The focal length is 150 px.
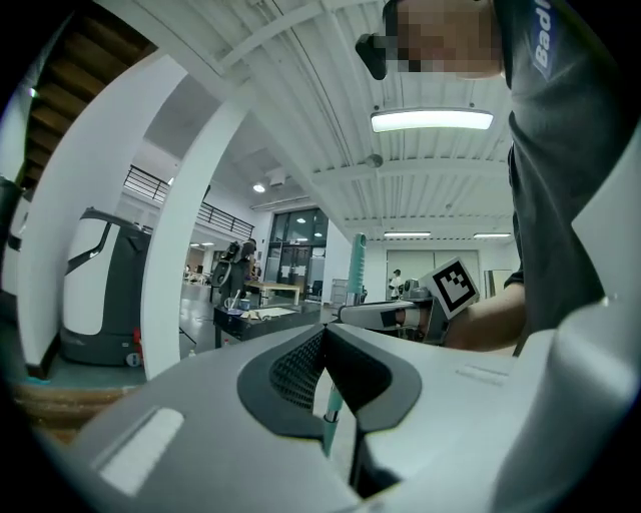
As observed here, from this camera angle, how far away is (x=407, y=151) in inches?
63.30

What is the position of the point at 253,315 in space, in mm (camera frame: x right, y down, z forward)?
(-504, 478, 1006)

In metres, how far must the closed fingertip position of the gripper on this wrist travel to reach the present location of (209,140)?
1.29

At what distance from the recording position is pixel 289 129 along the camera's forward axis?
4.993 feet

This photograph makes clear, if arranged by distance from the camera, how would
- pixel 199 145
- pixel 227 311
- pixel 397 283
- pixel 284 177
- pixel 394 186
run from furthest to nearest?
pixel 284 177 > pixel 397 283 > pixel 394 186 > pixel 227 311 > pixel 199 145

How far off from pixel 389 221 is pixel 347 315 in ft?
12.60

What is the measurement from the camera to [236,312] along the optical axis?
97.3cm

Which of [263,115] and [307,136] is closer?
[263,115]

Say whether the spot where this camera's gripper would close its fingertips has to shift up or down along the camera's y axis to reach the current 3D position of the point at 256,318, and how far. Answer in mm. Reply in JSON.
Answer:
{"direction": "down", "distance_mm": 421}

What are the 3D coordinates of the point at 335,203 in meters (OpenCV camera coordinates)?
(0.268, -0.987, 3.110)

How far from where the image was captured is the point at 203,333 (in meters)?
1.52

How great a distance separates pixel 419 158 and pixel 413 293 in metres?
2.27

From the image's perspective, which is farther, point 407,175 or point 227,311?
point 407,175

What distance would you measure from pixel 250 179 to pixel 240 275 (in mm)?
5403

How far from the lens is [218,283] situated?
2133 millimetres

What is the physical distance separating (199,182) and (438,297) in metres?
1.20

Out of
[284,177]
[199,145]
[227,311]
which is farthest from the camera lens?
[284,177]

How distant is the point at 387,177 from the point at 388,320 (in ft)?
8.37

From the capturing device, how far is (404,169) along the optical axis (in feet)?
5.58

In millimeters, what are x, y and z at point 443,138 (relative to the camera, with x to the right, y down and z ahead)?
(1433, -1328, 1251)

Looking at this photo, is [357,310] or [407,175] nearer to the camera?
[357,310]

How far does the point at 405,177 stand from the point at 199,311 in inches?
171.62

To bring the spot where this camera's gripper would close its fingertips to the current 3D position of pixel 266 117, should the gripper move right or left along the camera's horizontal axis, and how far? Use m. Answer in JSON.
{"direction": "left", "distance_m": 0.580}

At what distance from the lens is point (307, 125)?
1.46 m

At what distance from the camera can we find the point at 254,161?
4983 mm

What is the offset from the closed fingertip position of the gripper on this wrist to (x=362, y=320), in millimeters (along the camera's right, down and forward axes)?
(46, 41, 80)

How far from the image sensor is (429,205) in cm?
272.9
